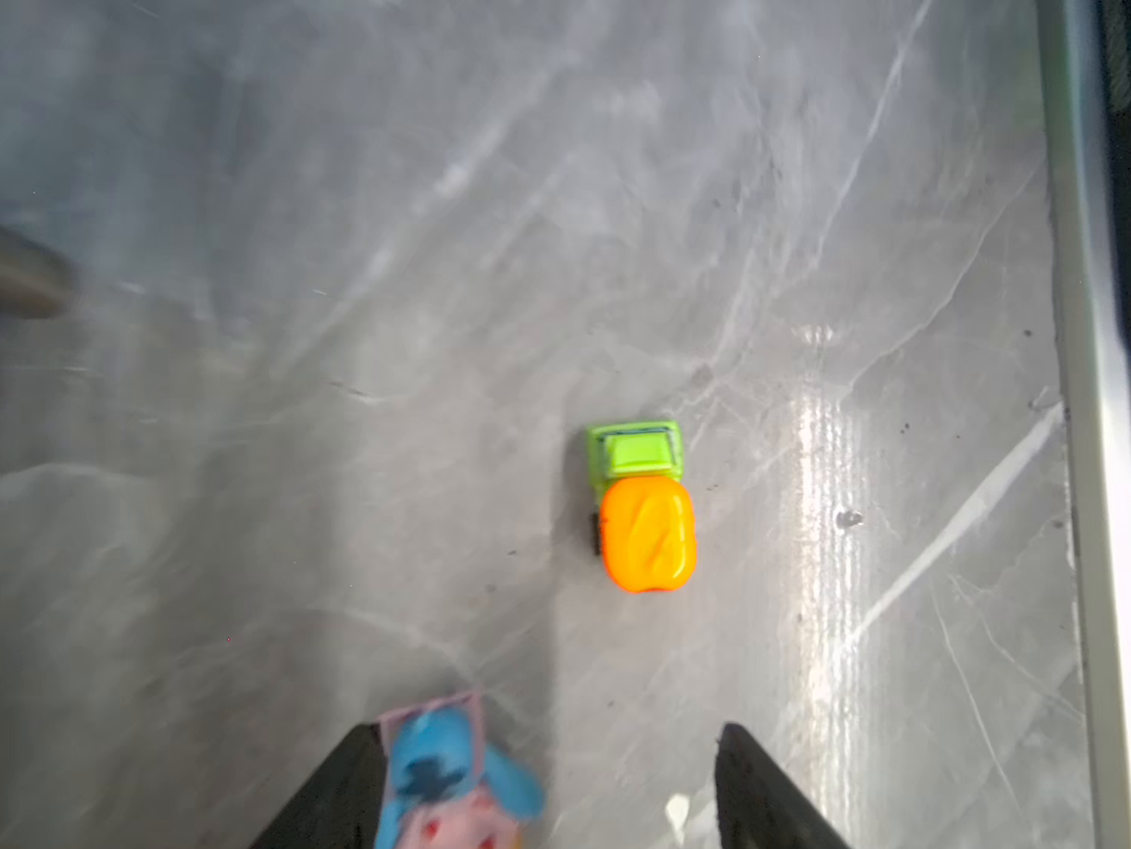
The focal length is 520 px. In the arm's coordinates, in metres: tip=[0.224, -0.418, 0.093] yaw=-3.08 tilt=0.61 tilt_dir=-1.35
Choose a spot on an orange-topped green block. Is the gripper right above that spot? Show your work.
Orange-topped green block: pixel (642, 509)
Spot straight below the gripper: (570, 656)
Error right in the image ≈ 0.022 m
Error up in the image ≈ 0.043 m
Image right, in the arm's axes = (cos(yaw), sin(yaw)) = (cos(-3.08), sin(-3.08)) = (-0.998, -0.062)
Image up, in the arm's axes = (-sin(yaw), cos(yaw)) = (0.062, -0.998)
Move = error right × image right + error up × image up = 0.022 × (-0.998, -0.062) + 0.043 × (0.062, -0.998) = (-0.019, -0.044) m
Target = tip + move = (0.224, -0.418) + (-0.019, -0.044) = (0.205, -0.462) m
Length of the move = √((-0.019)² + (-0.044)²) = 0.048 m
Lined up (within 0.02 m)? 0.048 ≥ 0.02, so no
